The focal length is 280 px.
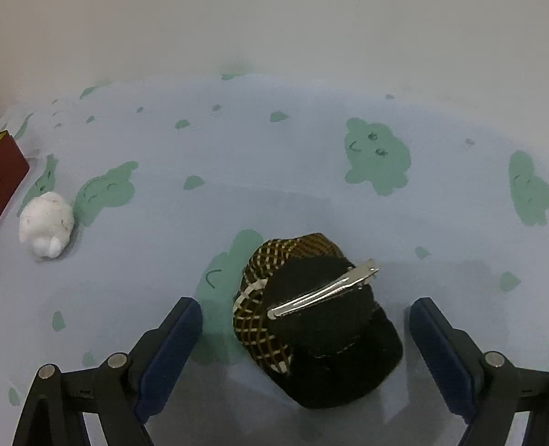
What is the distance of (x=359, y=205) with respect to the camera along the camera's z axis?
14.8 centimetres

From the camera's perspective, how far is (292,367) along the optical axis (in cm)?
8.9

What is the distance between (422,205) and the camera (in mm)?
146

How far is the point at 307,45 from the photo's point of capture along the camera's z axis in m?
0.203

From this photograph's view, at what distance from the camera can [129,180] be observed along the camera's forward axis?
0.175 m

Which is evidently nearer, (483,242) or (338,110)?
(483,242)

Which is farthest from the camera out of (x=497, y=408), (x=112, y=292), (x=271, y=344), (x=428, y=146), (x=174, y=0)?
(x=174, y=0)

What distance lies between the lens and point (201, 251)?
137 mm

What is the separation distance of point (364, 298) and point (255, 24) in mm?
229

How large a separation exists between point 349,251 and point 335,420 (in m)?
0.078

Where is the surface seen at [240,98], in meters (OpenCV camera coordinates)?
(-0.030, -0.103, 0.219)

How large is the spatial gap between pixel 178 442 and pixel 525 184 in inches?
10.24

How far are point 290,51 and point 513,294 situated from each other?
0.243 m

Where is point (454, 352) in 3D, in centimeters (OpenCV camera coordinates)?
(5.3, 4.0, 6.6)

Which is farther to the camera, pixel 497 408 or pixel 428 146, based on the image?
pixel 428 146

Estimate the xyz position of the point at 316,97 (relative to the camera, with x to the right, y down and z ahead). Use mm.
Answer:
(32, -101, 210)

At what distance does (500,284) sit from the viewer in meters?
0.111

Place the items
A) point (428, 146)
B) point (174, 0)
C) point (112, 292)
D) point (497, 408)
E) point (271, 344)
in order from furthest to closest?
point (174, 0) → point (428, 146) → point (112, 292) → point (271, 344) → point (497, 408)

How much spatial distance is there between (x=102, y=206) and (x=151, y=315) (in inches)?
3.52

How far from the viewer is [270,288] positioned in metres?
0.107

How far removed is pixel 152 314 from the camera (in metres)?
0.118

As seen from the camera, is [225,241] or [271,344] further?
[225,241]

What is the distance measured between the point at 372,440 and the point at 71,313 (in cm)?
15.5
